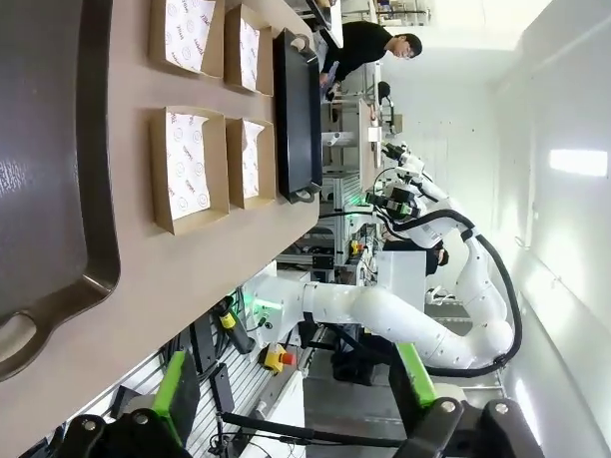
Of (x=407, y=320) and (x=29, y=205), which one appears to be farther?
(x=407, y=320)

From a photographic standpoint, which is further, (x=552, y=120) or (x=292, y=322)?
(x=552, y=120)

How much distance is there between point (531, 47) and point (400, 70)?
175.9 centimetres

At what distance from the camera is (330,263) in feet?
8.378

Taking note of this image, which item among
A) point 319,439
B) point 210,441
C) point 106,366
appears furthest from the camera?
point 210,441

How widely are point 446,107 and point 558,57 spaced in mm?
1958

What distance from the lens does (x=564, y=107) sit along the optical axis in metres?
2.500

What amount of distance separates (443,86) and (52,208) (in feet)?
16.021

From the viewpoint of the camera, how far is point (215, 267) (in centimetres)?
52.7

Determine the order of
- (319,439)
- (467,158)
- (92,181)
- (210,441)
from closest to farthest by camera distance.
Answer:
(92,181) < (319,439) < (210,441) < (467,158)

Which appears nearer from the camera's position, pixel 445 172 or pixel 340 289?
pixel 340 289

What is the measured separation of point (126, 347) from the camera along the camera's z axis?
34.2 cm

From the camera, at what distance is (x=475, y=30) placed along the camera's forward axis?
351.4cm

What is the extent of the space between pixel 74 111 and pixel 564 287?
3.449 meters

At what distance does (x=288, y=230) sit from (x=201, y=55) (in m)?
0.472

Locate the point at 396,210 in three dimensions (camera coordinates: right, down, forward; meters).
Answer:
(0.248, -0.052, 0.960)

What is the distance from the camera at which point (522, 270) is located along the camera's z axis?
3.635 metres

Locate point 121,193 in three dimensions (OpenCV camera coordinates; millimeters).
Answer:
(-190, -38, 338)

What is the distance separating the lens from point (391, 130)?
4.653 metres

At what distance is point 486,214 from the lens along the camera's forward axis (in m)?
4.568

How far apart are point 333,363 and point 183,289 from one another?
3.319 metres

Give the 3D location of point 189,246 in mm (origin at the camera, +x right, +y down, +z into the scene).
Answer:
(-154, 23, 462)

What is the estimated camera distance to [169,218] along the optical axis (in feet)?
1.257
